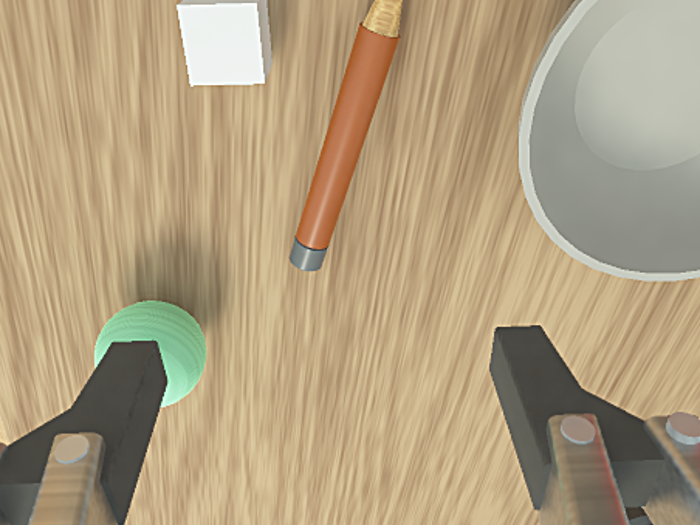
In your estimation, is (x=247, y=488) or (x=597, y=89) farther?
(x=247, y=488)

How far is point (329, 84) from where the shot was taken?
0.201 metres

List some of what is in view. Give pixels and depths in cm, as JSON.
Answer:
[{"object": "cube", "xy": [226, 36], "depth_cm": 17.1}, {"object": "bowl", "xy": [638, 127], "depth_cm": 20.5}, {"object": "marker", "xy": [349, 124], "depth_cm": 19.5}, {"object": "ball", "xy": [171, 338], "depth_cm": 22.3}]

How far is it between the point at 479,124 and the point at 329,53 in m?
0.057

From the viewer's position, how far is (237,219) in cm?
22.9

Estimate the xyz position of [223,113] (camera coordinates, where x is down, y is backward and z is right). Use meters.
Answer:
(-0.051, -0.206, -0.043)

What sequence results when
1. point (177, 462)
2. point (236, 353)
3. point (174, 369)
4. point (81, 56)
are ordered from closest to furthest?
1. point (81, 56)
2. point (174, 369)
3. point (236, 353)
4. point (177, 462)

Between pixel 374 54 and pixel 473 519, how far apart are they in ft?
0.866

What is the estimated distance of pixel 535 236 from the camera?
23.3cm

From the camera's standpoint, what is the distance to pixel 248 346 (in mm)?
264

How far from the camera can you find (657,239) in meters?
0.209

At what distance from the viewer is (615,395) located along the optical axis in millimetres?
281

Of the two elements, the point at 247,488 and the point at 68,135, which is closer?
the point at 68,135

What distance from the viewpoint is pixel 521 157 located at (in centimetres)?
17.7

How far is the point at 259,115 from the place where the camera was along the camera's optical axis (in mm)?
207

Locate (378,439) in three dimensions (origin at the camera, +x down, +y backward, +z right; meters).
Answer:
(0.088, -0.298, 0.014)

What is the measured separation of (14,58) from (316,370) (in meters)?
0.169
